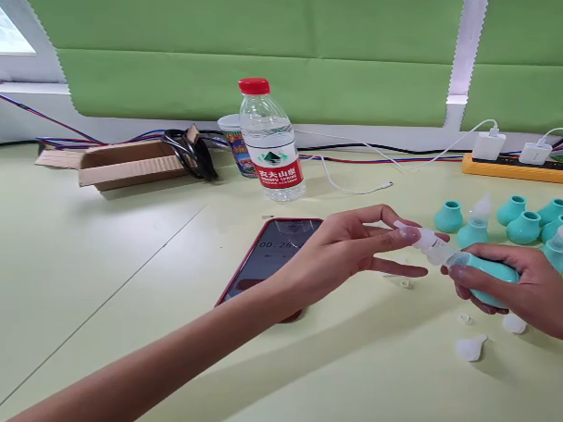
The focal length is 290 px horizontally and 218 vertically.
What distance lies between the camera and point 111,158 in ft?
2.008

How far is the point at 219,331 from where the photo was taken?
20.8 centimetres

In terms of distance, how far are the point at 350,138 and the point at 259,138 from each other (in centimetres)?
23.1

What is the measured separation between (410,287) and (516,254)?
14.8 centimetres

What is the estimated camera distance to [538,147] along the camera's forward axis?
0.376 meters

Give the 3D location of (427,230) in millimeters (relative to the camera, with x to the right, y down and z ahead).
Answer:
(98, 20, 189)

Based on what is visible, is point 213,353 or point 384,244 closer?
point 384,244

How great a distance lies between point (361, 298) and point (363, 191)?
0.234 meters

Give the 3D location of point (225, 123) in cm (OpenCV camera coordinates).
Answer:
(-8.1, -17.8, 49.2)

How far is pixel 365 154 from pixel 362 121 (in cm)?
8.6

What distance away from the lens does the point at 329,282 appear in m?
0.187

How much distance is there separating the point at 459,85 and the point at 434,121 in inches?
3.67

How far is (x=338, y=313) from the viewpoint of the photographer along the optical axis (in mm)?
300

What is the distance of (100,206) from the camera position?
558mm

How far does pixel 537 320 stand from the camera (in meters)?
0.144

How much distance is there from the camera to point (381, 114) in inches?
20.18

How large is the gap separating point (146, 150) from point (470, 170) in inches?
23.26

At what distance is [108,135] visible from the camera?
75.2 cm

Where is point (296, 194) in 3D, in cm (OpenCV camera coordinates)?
(2.6, -3.5, 49.9)
